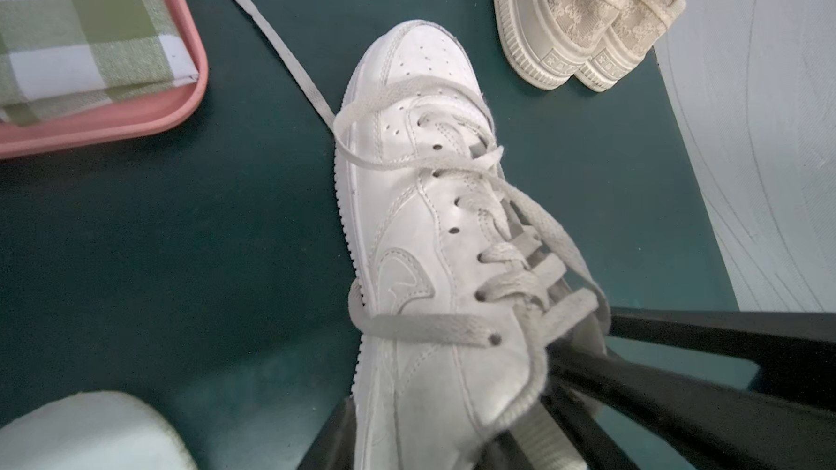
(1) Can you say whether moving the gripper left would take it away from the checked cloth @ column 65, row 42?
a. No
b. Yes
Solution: a
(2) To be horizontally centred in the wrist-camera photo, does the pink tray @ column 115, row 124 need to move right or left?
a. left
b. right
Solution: b
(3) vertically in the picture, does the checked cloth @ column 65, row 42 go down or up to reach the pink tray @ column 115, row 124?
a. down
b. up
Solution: a
